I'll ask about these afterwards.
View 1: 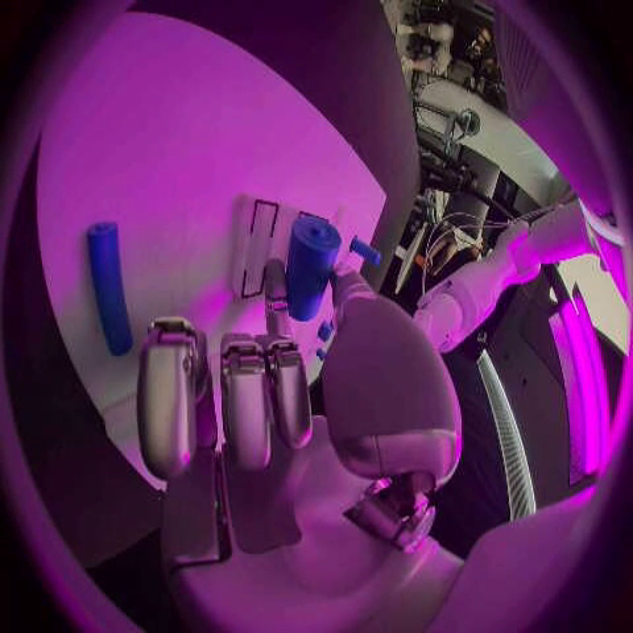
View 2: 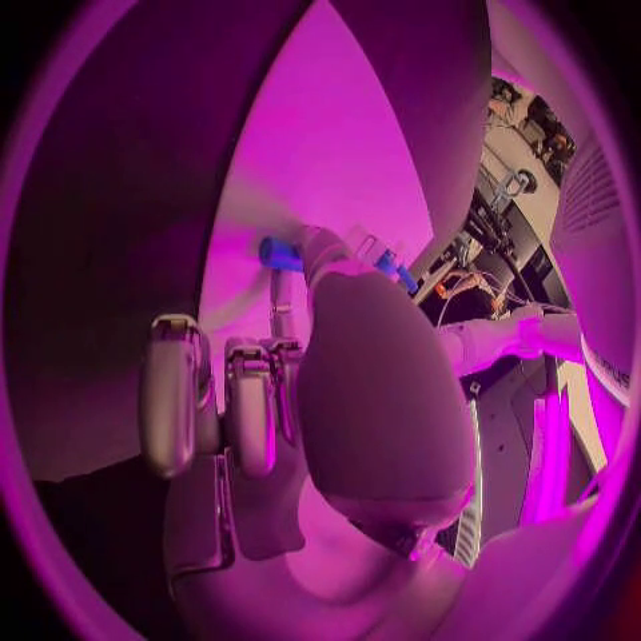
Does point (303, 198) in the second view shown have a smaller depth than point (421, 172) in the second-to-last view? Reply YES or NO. YES
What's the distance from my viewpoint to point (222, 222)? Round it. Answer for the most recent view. roughly 8 centimetres
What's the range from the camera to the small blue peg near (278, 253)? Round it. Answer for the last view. roughly 10 centimetres
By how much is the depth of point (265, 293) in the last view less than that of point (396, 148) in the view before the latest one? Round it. 10 centimetres
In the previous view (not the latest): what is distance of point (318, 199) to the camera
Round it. roughly 15 centimetres
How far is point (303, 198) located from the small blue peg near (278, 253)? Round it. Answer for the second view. roughly 3 centimetres
